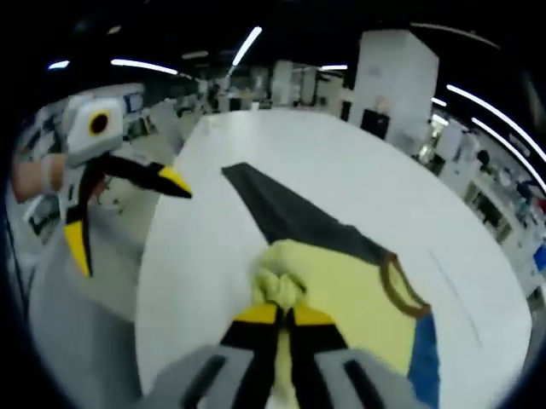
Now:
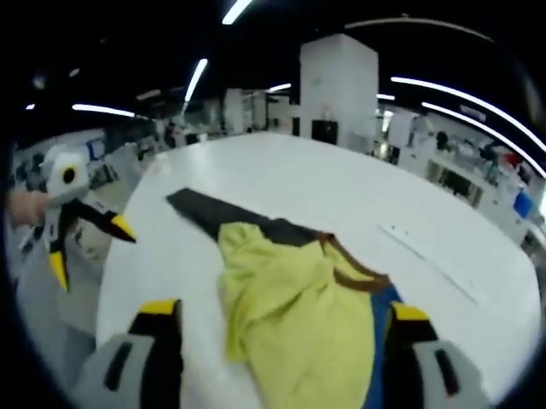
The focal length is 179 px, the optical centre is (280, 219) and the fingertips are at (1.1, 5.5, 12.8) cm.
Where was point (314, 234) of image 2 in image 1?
[381, 252]
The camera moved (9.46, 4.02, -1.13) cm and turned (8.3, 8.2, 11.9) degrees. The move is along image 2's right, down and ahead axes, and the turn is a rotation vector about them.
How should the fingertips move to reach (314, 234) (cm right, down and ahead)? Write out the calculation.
Same point in image 1: (381, 252)
Lens distortion: too large to triangulate
Estimated depth: about 31.8 cm
Right of the camera = (x - centre x) * depth / focal length = (314 - 280) * 31.8 / 179 = 6.0 cm
Down from the camera = (y - centre y) * depth / focal length = (234 - 219) * 31.8 / 179 = 2.7 cm
Offset = (right, down, depth) - fingertips = (6.0, 2.7, 31.8) - (1.1, 5.5, 12.8) = (4.9, -2.8, 19.0) cm
Is that point where the fingertips would close? no
